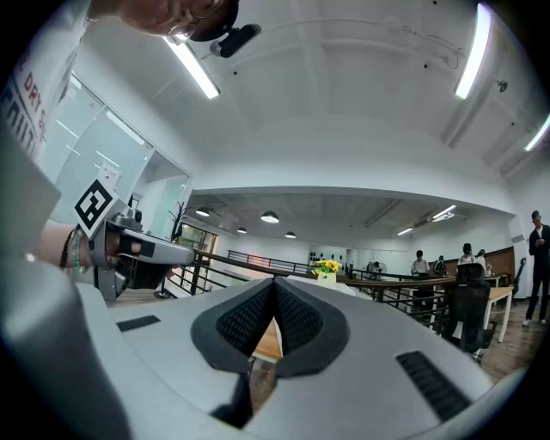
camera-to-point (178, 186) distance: 2.27 metres
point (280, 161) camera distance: 2.01 metres
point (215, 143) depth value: 2.69 metres
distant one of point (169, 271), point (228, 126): Point (228, 126)
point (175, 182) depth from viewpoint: 2.34 metres
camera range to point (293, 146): 2.04 metres
